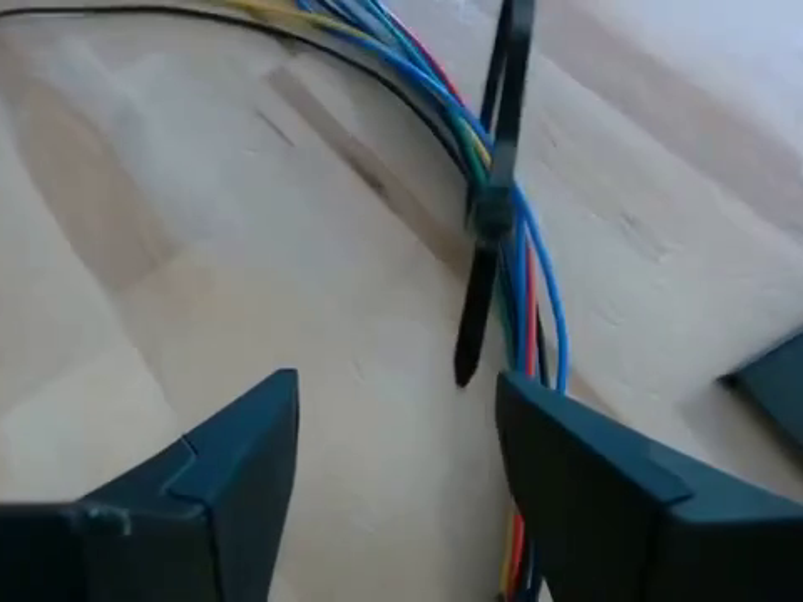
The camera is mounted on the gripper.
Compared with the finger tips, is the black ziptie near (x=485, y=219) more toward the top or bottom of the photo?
Top.

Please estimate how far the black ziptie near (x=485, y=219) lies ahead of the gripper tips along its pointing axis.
0.064 meters.

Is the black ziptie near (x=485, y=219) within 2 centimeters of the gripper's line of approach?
No.

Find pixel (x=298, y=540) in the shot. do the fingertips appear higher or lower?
Higher.

